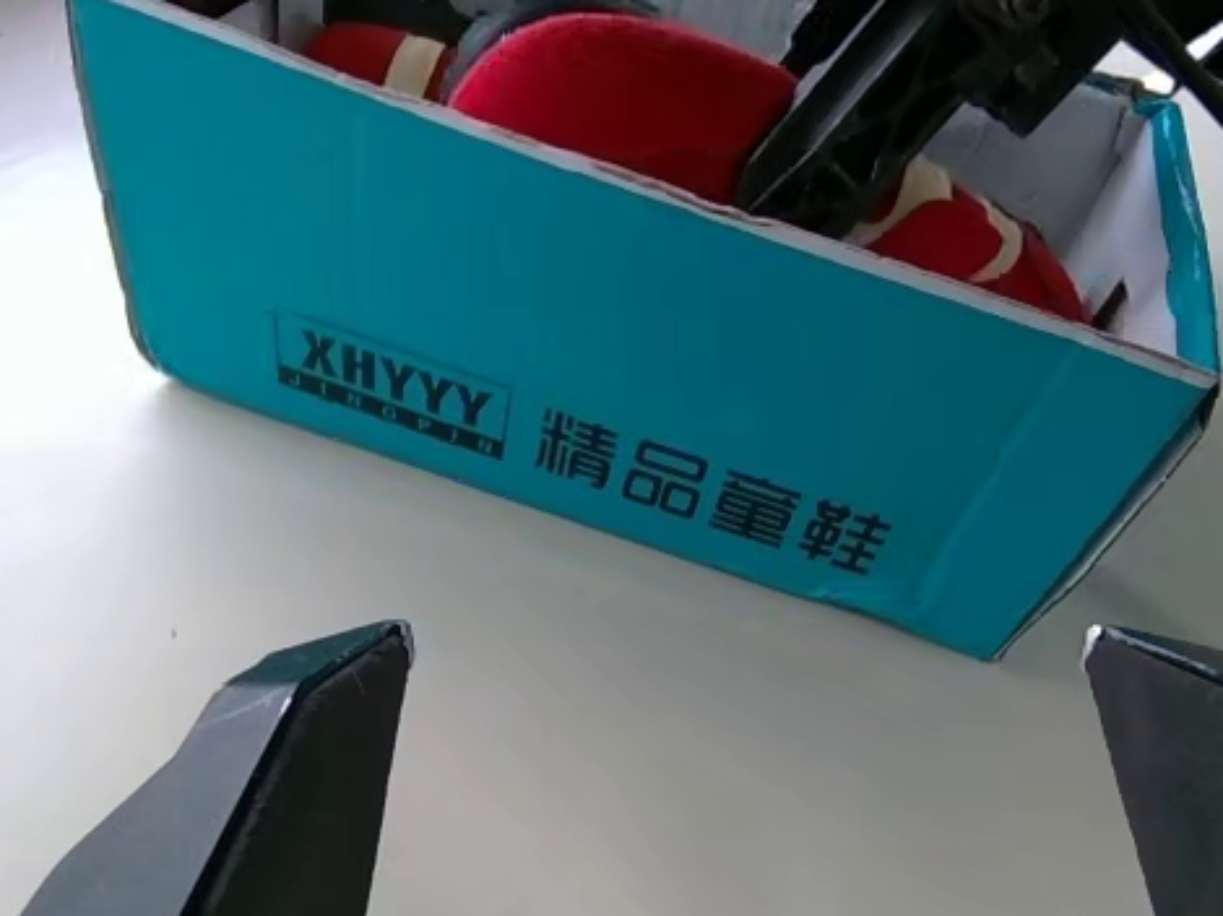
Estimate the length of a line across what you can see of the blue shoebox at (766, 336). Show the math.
True span ≈ 21.7 cm
Edges: (115, 251), (1209, 395)
Apparent span = √((1209 − 115)² + (395 − 251)²) = 1103 px
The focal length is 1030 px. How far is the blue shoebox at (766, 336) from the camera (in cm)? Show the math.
Distance from the camera = focal length × true span / apparent span = 1030 × 21.7 / 1103 = 20.3 cm
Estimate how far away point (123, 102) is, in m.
0.189
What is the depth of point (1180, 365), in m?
0.176
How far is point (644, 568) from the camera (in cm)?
23.6
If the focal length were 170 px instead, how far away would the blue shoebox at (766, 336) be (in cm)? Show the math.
Distance from the camera = focal length × true span / apparent span = 170 × 21.7 / 1103 = 3.3 cm
